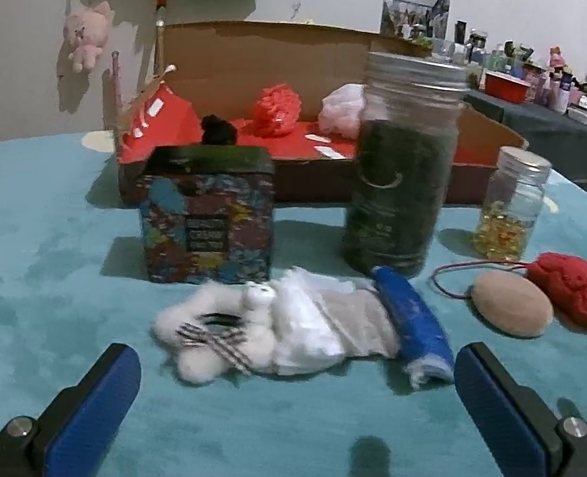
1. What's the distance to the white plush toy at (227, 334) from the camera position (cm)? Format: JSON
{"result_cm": 15.1}
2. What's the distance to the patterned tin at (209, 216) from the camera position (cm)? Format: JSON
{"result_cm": 18.3}
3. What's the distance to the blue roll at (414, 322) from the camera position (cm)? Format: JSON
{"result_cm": 16.2}
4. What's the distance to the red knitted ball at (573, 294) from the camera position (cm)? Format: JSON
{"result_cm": 18.6}
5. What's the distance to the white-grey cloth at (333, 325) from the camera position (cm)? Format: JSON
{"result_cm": 16.2}
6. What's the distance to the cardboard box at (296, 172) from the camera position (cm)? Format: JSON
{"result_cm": 27.3}
